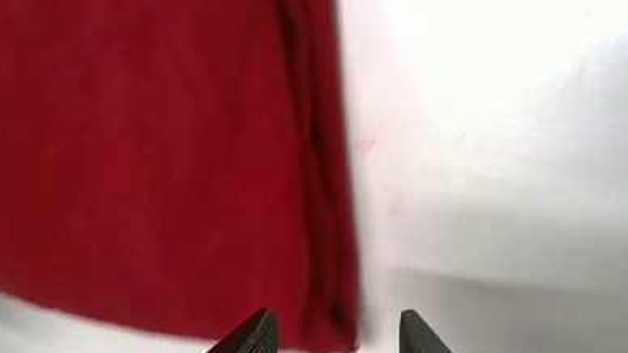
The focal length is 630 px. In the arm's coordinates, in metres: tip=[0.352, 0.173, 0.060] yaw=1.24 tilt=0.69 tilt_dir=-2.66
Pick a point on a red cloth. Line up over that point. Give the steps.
Red cloth: at (95, 42)
Spot straight below the gripper: (431, 245)
Error right in the image ≈ -0.111 m
Error up in the image ≈ 0.054 m
Image right, in the arm's axes = (cos(yaw), sin(yaw)) = (cos(1.24), sin(1.24)) = (0.325, 0.946)
Image up, in the arm's axes = (-sin(yaw), cos(yaw)) = (-0.946, 0.325)
Move = error right × image right + error up × image up = -0.111 × (0.325, 0.946) + 0.054 × (-0.946, 0.325) = (-0.087, -0.087) m
New position = tip + move = (0.352, 0.173) + (-0.087, -0.087) = (0.265, 0.086) m
Distance to move = √((-0.087)² + (-0.087)²) = 0.123 m
Lined up before the move (within 0.02 m)? 0.123 ≥ 0.02, so no
